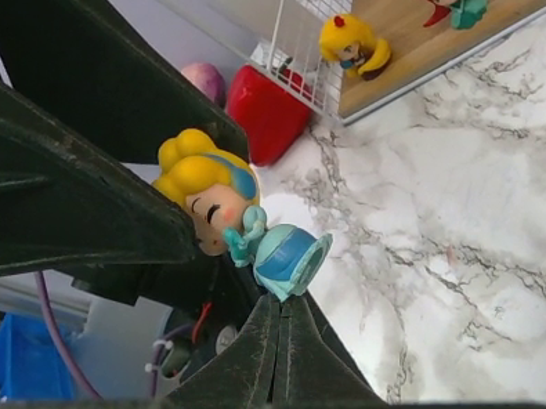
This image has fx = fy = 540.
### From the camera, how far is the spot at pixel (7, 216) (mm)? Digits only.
137

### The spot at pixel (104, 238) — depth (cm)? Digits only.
13.5

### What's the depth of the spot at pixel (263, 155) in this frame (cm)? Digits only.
51.5

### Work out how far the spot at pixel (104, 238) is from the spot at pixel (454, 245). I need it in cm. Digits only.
23.2

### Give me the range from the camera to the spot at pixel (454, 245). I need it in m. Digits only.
0.313

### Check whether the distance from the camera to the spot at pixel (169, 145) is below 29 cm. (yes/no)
yes

